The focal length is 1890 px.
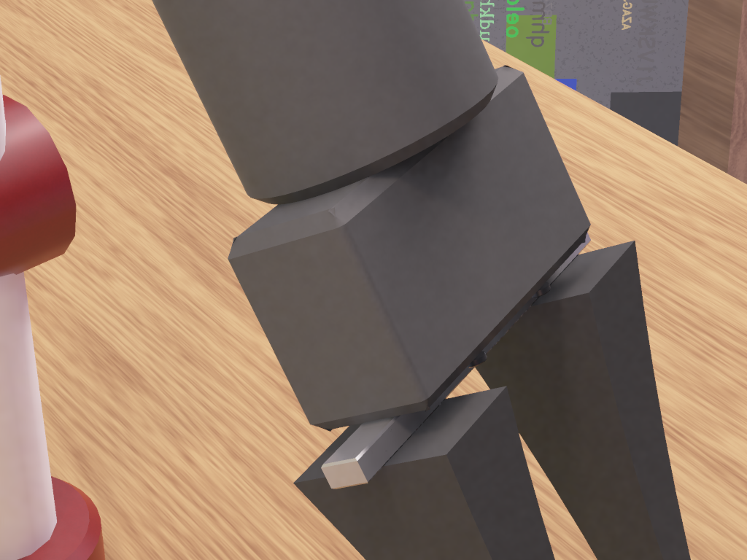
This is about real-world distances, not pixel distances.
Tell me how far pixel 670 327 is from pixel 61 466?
28.7 centimetres

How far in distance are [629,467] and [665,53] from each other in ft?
7.554

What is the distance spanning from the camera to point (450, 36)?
39.2 cm

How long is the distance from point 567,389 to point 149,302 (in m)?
0.480

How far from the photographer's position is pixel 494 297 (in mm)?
411

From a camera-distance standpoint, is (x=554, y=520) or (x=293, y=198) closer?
(x=293, y=198)

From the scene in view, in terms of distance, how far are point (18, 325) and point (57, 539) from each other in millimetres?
94

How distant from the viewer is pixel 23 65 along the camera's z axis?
44.80 inches

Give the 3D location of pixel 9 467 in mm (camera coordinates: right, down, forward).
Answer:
(-129, 66, 666)

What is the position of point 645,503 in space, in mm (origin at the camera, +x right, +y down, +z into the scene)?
(65, 54, 453)

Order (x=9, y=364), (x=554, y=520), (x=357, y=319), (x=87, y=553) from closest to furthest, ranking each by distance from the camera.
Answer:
1. (x=357, y=319)
2. (x=9, y=364)
3. (x=87, y=553)
4. (x=554, y=520)

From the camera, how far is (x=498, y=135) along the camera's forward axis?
42.5cm

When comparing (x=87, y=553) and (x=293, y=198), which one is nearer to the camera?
(x=293, y=198)

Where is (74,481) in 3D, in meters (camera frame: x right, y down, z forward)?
(-0.124, 0.084, 0.783)

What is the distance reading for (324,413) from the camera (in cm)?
39.9

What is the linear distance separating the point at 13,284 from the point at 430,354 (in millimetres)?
284

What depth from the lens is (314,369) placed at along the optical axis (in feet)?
1.294

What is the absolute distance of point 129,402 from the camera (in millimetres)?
832

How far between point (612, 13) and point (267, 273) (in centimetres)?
233.4

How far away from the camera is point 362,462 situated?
38.1 cm

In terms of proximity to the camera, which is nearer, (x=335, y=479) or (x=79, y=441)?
(x=335, y=479)

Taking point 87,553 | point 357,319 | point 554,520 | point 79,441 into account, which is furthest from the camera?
point 79,441

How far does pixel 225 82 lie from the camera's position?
1.281 ft
